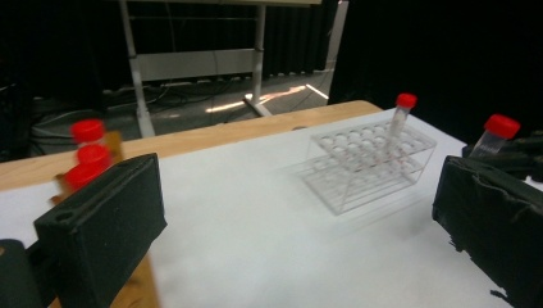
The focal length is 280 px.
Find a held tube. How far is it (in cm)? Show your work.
Pixel: (493, 136)
Edges: (489, 153), (506, 117)
Span in pixels = sqrt((506 - 489)**2 + (153 - 117)**2) = 40 px
Real span ~ 3.1 cm
Distance from the camera = focal length * real span / span in pixels = 280 * 3.1 / 40 = 21.7 cm
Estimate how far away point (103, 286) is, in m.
0.061
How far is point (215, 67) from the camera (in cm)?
175.1
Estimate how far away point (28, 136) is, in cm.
139.0
